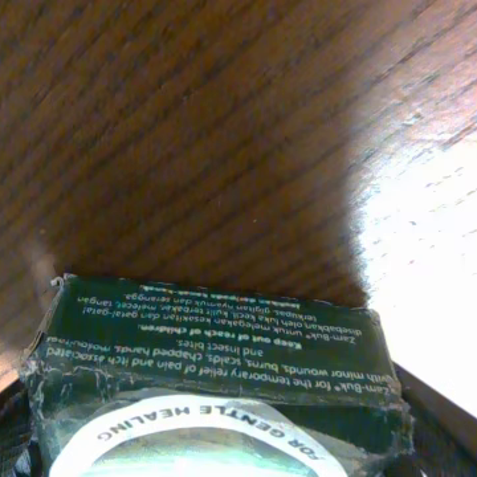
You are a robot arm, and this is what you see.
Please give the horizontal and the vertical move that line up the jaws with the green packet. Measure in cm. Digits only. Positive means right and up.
-0.1, +2.5
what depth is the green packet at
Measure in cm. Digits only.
6.4
